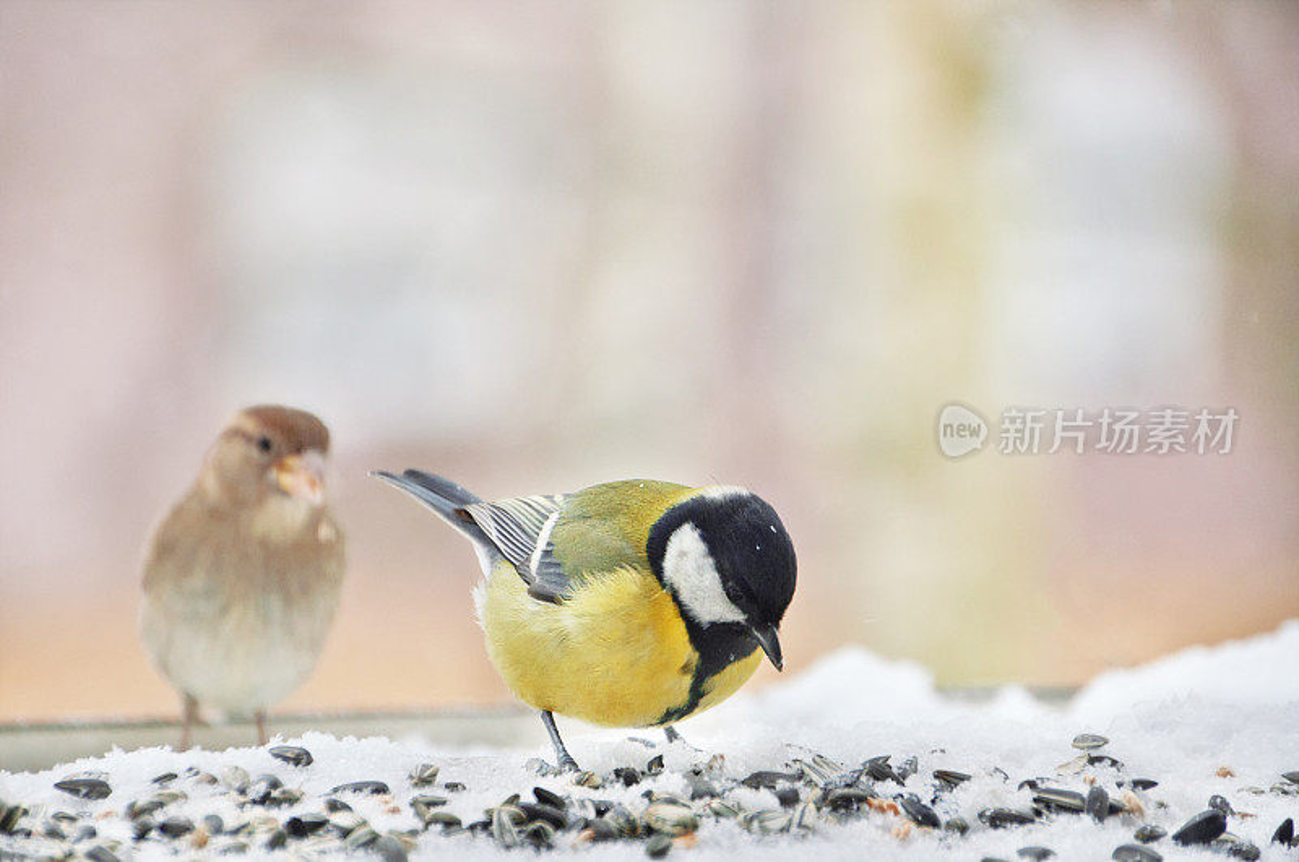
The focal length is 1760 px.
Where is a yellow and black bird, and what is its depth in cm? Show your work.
Position in the image: (624, 596)
Edges: (377, 476), (780, 619)
Size in pixels = sqrt((780 - 377)^2 + (619 - 476)^2) = 428 px
Actual size: about 12.3 cm
Distance from the camera = focal length * actual size / size in pixels = 1760 * 12.3 / 428 = 50.6 cm
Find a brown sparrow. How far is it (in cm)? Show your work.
Position in the image: (244, 568)
Edges: (185, 747), (283, 409)
Size in pixels = sqrt((283 - 185)^2 + (747 - 409)^2) = 352 px
Actual size: about 9.8 cm
Distance from the camera = focal length * actual size / size in pixels = 1760 * 9.8 / 352 = 49.0 cm
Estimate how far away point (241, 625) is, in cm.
48.8
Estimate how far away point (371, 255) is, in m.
0.656
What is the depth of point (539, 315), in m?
0.702
